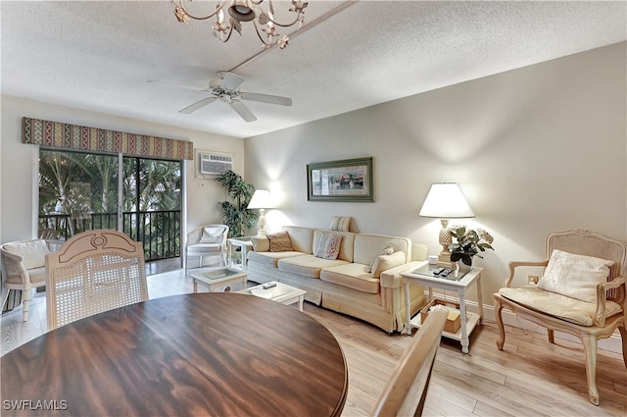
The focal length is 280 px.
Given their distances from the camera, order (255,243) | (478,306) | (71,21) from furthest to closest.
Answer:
(255,243)
(478,306)
(71,21)

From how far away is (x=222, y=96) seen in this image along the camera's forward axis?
2705mm

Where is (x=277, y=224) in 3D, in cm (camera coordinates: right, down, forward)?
(-66, 29, 515)

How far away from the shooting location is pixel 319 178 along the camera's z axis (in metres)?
4.36

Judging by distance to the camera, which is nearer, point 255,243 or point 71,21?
point 71,21

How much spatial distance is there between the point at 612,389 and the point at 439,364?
1056 mm

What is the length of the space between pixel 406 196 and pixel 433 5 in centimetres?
204

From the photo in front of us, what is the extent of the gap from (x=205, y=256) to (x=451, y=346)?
4.11 meters

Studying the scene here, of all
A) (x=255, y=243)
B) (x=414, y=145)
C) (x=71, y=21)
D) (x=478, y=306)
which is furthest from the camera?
(x=255, y=243)

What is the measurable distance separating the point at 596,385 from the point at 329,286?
213 centimetres

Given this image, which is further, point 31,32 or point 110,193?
point 110,193

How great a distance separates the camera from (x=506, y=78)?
2707mm

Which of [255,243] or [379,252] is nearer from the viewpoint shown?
[379,252]

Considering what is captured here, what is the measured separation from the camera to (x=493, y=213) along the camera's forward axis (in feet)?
9.33

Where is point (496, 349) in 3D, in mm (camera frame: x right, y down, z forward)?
(1533, 1184, 2344)

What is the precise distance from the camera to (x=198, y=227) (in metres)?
5.03

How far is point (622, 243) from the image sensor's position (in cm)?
212

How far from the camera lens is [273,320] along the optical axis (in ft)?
3.90

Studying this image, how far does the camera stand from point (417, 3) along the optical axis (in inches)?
70.0

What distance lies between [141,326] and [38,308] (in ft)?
11.0

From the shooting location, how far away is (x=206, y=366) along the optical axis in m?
0.86

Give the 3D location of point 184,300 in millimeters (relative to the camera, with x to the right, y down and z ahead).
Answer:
(-650, 465, 1409)

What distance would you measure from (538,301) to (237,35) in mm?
2955
